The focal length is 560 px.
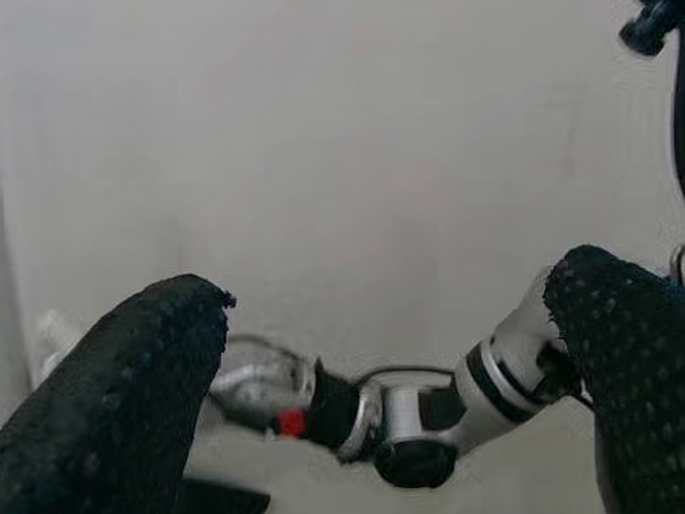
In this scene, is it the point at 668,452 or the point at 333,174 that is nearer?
the point at 668,452

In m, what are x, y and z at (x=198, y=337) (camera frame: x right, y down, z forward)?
(-0.023, 0.013, 0.089)

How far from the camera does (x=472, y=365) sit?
1.296ft

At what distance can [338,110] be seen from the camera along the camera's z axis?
54.9 cm

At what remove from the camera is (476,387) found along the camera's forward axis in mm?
386

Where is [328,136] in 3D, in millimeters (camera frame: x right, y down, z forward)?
(-13, -121, 557)

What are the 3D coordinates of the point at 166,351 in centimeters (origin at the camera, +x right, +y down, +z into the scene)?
(-2.4, 1.3, 7.7)

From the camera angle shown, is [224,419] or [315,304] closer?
[224,419]

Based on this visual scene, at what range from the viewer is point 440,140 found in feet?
1.842

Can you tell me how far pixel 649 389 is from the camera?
0.242 ft

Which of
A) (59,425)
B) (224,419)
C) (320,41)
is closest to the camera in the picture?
(59,425)

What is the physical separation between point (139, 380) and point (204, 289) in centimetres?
2.6

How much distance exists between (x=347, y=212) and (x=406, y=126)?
106 millimetres

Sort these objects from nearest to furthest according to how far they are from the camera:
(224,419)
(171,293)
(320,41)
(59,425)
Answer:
1. (59,425)
2. (171,293)
3. (224,419)
4. (320,41)

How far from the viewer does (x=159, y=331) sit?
77 millimetres

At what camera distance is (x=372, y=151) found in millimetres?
568

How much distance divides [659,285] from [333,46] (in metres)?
0.489

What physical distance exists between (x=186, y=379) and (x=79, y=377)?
0.061 feet

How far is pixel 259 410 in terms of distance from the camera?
379 millimetres

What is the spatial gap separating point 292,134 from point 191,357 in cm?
48.2

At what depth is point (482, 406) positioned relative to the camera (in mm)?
382

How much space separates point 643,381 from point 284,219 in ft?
1.674

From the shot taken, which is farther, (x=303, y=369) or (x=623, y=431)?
(x=303, y=369)
